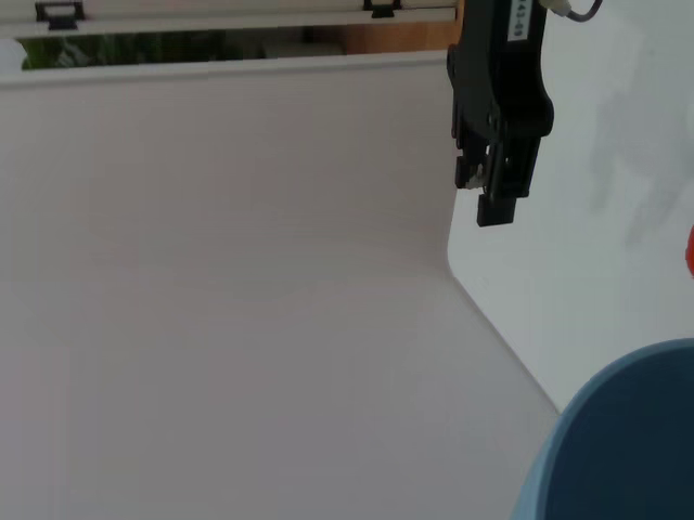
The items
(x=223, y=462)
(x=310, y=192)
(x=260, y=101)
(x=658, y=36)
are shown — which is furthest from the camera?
(x=260, y=101)

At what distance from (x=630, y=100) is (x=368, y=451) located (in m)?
0.306

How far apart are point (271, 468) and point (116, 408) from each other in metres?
0.132

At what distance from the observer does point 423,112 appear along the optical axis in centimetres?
101.5

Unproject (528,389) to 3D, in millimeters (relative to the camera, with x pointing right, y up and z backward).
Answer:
(161, -109, -568)

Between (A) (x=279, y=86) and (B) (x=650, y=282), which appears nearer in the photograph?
(B) (x=650, y=282)

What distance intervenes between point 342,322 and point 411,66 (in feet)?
2.127

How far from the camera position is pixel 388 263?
704 mm

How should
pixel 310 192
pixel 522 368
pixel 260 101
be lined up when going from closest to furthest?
pixel 522 368 → pixel 310 192 → pixel 260 101

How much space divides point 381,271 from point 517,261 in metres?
0.164

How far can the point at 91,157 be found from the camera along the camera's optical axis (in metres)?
0.816

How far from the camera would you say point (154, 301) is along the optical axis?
61.9 cm

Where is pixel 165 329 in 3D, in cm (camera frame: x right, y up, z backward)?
(-15.5, -6.0, -59.0)

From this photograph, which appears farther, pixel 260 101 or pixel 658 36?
pixel 260 101

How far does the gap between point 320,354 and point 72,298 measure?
23.6cm

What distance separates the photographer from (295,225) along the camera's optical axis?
29.21 inches

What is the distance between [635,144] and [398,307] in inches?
11.19

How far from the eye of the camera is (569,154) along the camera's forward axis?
48.6 centimetres

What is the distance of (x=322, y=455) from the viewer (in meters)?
0.497

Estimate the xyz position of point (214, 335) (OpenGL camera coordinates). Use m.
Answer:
(-0.112, -0.065, -0.590)

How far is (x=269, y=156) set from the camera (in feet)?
2.840

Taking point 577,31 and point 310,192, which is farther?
point 310,192

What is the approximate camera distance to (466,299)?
66.4 cm
